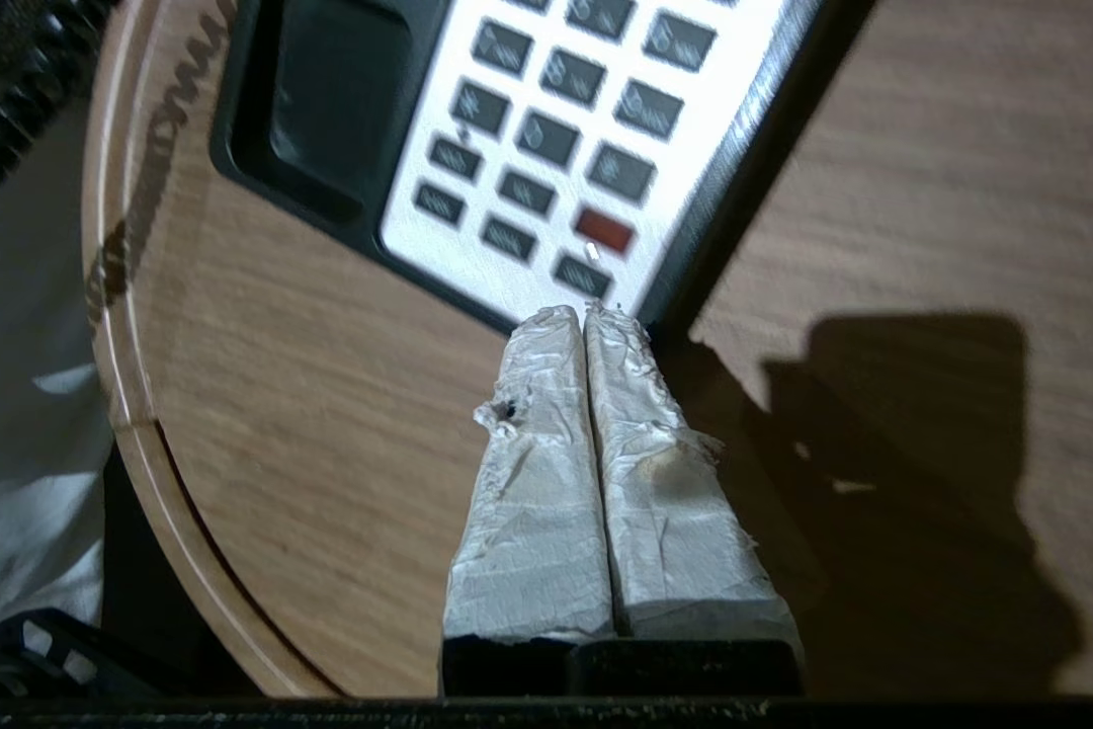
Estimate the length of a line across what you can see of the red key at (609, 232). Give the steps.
Physical size ≈ 1.3 cm
Edges: (579, 218), (629, 242)
Size in the image = √((629 - 579)² + (242 - 218)²) = 55 px
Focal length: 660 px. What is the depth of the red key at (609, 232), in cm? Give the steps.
Distance from the camera = focal length · physical size / size in the image = 660 · 1.3 / 55 = 15.6 cm
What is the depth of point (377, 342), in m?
0.214
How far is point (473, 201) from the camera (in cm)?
16.4
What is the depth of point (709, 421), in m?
0.179
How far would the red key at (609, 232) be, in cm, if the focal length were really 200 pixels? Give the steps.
Distance from the camera = focal length · physical size / size in the image = 200 · 1.3 / 55 = 4.7 cm
